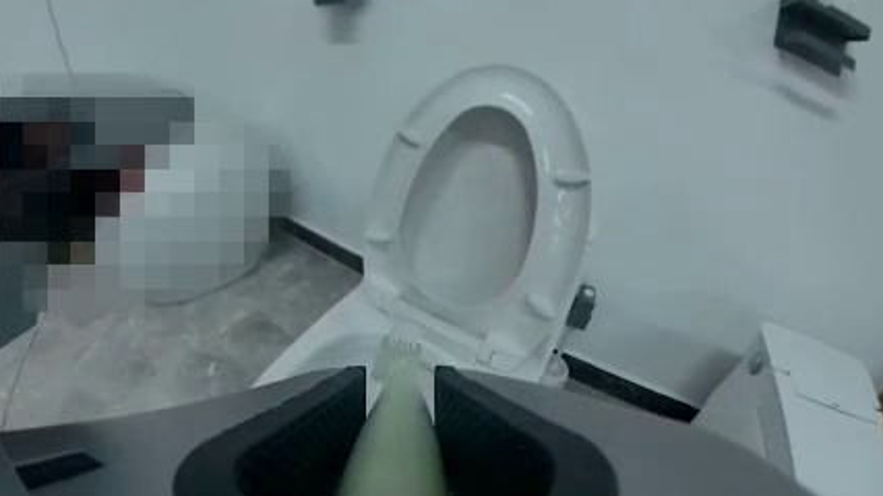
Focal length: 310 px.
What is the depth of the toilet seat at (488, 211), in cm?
47.1
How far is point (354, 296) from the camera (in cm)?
60.2
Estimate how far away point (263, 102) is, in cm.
121.4
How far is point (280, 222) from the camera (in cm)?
146.3
